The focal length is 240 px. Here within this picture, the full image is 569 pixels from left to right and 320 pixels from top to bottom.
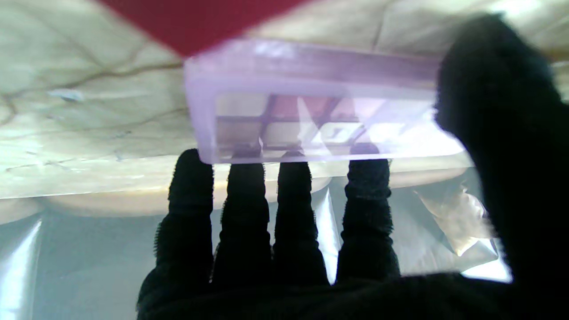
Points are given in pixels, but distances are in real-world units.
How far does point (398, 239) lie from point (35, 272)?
52.3 cm

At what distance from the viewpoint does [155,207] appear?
32.5 cm

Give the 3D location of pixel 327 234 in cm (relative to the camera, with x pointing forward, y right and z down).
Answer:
(40.1, 7.1, 12.4)

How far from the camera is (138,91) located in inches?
2.85

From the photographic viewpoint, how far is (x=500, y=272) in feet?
1.728

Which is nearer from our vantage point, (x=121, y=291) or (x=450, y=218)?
(x=121, y=291)

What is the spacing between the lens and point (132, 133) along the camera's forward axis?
4.24 inches

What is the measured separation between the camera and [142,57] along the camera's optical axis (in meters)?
0.057

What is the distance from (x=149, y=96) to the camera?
76 mm

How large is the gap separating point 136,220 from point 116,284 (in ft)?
0.247

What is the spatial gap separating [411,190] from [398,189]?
0.127 feet

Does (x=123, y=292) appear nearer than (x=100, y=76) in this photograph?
No

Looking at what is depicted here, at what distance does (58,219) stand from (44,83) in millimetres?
317

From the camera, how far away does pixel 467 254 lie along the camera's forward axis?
0.504m

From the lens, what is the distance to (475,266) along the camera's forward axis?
19.71 inches

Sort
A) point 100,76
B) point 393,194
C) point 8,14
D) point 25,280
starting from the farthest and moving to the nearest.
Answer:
1. point 393,194
2. point 25,280
3. point 100,76
4. point 8,14

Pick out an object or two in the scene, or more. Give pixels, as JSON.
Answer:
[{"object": "purple palette", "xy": [311, 102]}]

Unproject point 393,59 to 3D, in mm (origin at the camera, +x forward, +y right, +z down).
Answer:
(67, 30, -28)
